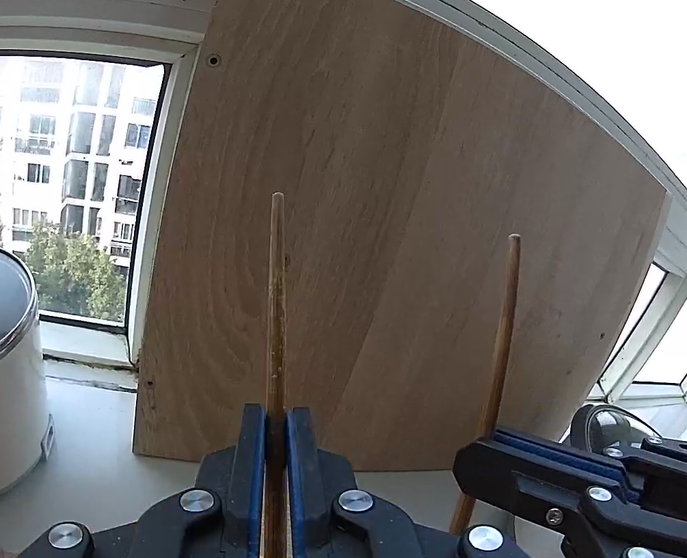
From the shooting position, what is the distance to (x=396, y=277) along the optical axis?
12.92 inches

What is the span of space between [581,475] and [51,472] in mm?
366

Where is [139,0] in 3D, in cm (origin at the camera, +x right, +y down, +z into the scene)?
(-12.6, -19.3, 21.4)

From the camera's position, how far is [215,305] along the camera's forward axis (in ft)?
0.95

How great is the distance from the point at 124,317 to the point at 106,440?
0.467ft

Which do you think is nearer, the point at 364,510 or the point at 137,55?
the point at 364,510

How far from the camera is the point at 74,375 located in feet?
1.18

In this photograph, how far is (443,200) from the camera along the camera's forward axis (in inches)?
12.41

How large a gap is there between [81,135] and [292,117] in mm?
204

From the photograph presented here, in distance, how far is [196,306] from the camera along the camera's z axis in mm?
287

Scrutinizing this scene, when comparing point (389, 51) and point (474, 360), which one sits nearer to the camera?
point (389, 51)

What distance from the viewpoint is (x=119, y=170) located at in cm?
33.6

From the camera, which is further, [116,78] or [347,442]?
[347,442]

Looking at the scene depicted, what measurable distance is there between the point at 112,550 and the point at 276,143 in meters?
0.25

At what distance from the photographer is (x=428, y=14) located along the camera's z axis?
261 millimetres

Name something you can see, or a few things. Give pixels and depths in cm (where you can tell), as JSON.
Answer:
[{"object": "wooden board", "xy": [393, 221], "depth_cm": 30.9}, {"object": "brown wooden chopstick", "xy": [275, 303]}]

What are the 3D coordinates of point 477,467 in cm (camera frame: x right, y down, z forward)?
(4.3, 5.6, 11.5)

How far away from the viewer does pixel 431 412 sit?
1.319 feet
